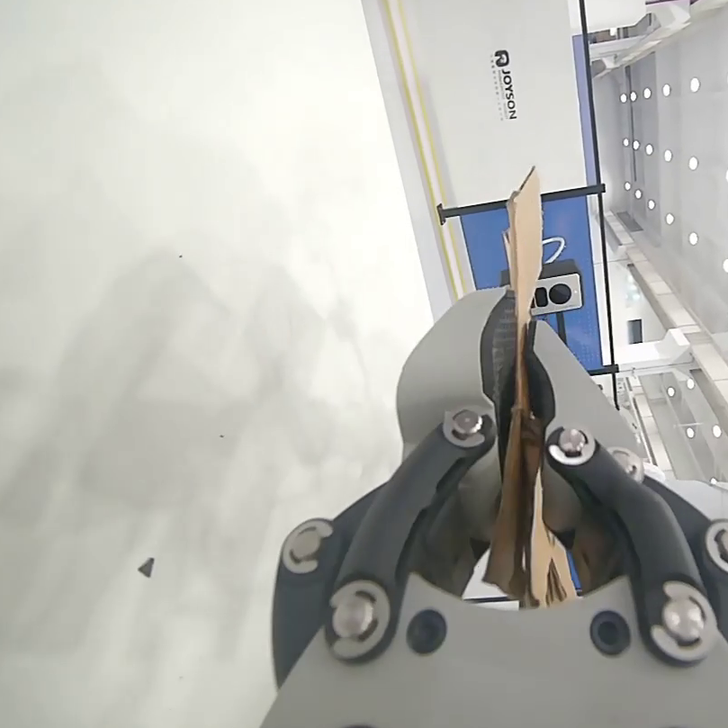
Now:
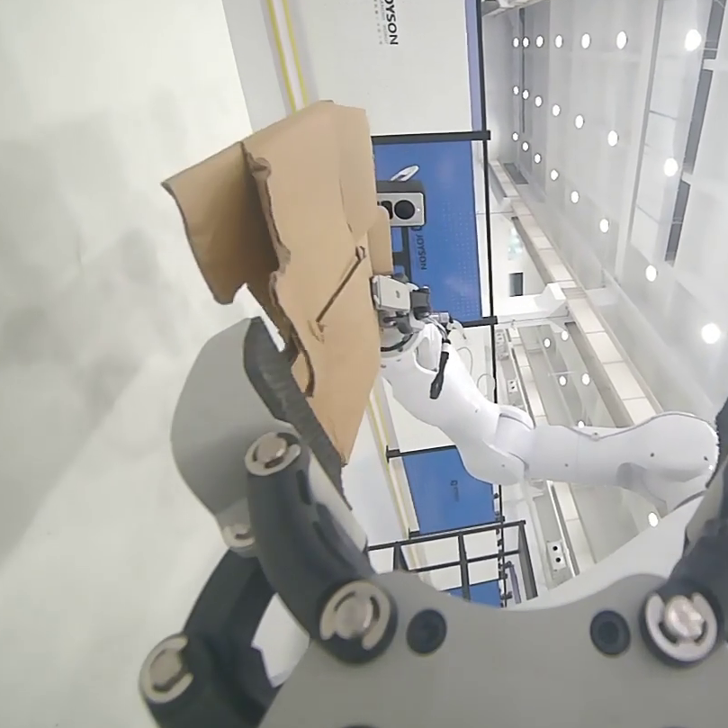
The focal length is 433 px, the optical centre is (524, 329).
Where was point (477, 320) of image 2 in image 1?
[598, 369]
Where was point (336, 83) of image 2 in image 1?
[463, 158]
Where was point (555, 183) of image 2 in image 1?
[671, 226]
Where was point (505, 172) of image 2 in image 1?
[618, 221]
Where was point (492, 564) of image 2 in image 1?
hidden
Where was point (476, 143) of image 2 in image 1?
[591, 197]
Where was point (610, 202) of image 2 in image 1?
out of view
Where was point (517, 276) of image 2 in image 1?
[636, 323]
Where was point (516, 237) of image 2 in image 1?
[633, 283]
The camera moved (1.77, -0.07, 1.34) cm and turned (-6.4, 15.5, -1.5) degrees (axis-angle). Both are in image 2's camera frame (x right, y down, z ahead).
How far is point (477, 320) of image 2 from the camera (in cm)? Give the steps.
Match in image 1: (598, 369)
Lens distortion: small
Corrected for the turn = (598, 369) rotated by (6.4, -15.5, 1.5) degrees = (479, 320)
Parallax in x = 479 - 477 = 2 px, too small to triangulate
Estimated depth: about 363.2 cm
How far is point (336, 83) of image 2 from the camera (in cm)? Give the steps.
Match in image 1: (463, 158)
Lens distortion: small
Corrected for the turn = (463, 158) rotated by (6.4, -15.5, 1.5) degrees = (334, 79)
Parallax in y = 79 - 83 = -4 px, too small to triangulate
Estimated depth: about 253.8 cm
